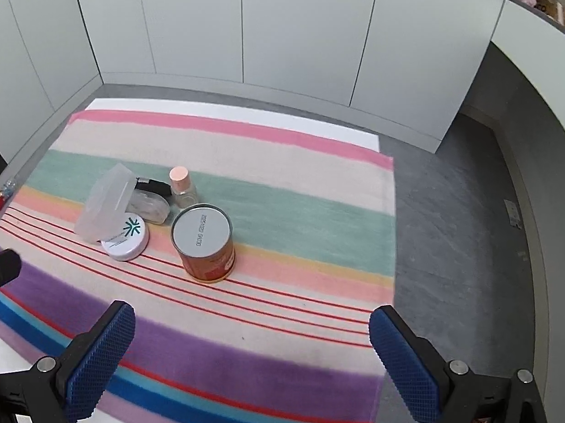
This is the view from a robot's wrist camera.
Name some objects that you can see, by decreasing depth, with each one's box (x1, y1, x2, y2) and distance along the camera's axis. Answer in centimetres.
black plastic object: [135, 178, 172, 200], 30.6 cm
translucent plastic container: [127, 190, 170, 225], 29.8 cm
clear bottle: [169, 166, 199, 209], 29.2 cm
white round container: [101, 213, 149, 261], 28.7 cm
translucent plastic container: [74, 164, 137, 242], 27.0 cm
metal tin can: [171, 204, 235, 282], 24.4 cm

